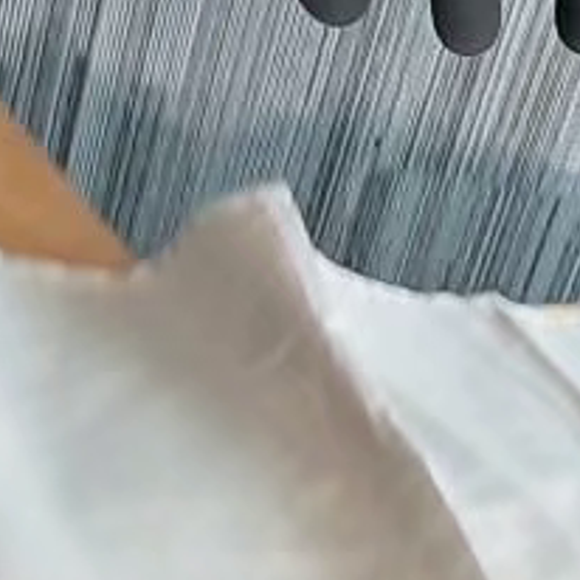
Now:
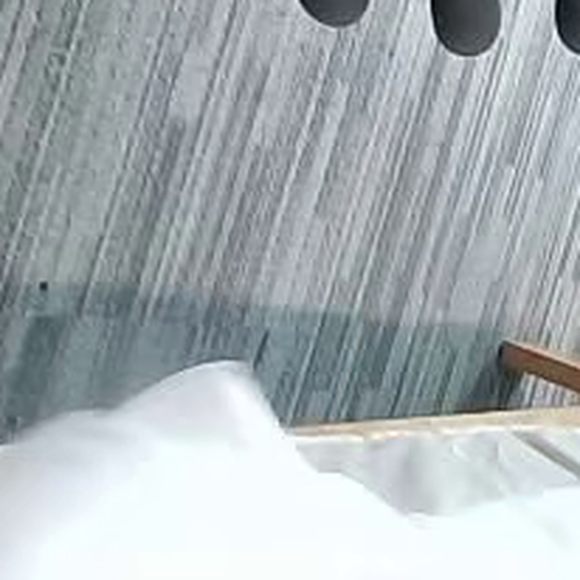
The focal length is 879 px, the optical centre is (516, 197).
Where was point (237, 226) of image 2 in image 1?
[543, 92]
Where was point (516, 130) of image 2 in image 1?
out of view
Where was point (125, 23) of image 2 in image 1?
out of view
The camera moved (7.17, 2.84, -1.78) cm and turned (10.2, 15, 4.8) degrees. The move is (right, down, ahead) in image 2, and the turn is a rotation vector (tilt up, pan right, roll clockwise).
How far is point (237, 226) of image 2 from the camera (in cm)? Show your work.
Same point in image 1: (543, 92)
Lens distortion: small
Without the rotation = (543, 92) rotated by (-10.2, -15, -4.8) degrees = (307, 257)
Disparity in x = 307 - 237 = 70 px
Pixels from centre = 307 - 516 = -209 px
Depth = (focal length · move right - pixels from centre · move ahead) / disparity = (879 · 7.17 - (-209) · (-1.78)) / 70 = (6302.43 - 372.02) / 70 = 5930.41 / 70 = 84.7 cm
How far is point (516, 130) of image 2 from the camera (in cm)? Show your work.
Same point in image 1: out of view, so can't triangulate
Depth by eye ≈ 117.6 cm
